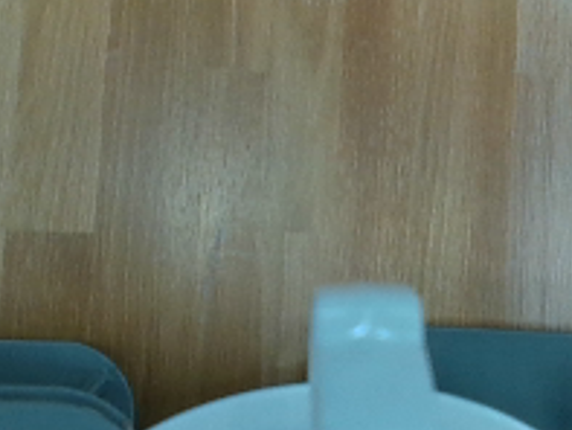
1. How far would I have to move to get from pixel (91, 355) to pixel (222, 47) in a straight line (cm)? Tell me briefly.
About 11.2 cm, straight-line.
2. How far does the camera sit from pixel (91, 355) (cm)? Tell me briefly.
Around 27.8 cm.
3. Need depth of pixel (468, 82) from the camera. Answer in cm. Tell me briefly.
32.4 cm.
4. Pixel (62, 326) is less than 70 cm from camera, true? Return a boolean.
True
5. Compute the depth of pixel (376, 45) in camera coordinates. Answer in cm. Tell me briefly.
Roughly 31.7 cm.
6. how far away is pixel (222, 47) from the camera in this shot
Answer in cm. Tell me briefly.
About 30.5 cm.
